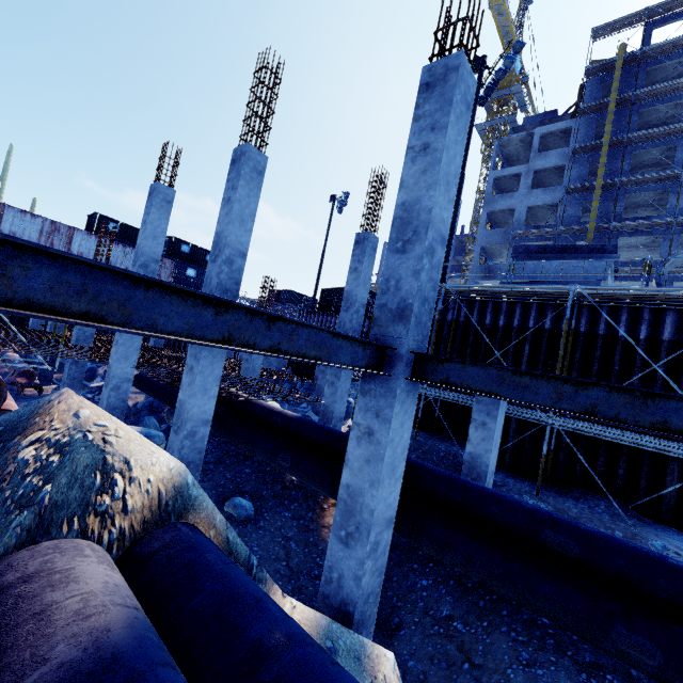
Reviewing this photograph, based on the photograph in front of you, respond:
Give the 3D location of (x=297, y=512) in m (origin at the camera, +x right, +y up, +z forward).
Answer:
(-1.16, -4.50, 8.98)

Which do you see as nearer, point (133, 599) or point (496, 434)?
point (133, 599)

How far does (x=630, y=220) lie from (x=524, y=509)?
36.0 metres

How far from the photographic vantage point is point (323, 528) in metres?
8.48

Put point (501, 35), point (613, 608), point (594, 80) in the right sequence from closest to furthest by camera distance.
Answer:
point (613, 608) → point (594, 80) → point (501, 35)

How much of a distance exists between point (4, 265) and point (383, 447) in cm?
391

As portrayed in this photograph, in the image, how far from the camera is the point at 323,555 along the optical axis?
25.1 ft

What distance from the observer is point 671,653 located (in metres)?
3.94

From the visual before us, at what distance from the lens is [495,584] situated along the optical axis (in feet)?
16.8

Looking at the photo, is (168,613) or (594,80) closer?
(168,613)

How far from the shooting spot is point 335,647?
3787mm

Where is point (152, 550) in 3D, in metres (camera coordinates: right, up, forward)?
(-1.66, -1.83, 2.99)

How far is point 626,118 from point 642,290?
34341mm

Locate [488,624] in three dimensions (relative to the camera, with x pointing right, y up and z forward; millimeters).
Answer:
(2308, -4456, 5371)

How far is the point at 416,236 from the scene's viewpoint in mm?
4605

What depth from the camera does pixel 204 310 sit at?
2594 mm

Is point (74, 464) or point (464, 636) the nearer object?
point (74, 464)

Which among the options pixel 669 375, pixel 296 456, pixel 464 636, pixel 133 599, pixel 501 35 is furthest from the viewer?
pixel 501 35

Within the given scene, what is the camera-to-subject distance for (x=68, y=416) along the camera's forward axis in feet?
11.5

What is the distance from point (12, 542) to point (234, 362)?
18551 mm

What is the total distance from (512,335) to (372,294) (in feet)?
57.3

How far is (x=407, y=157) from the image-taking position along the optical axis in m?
4.92

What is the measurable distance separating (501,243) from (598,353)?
29647mm
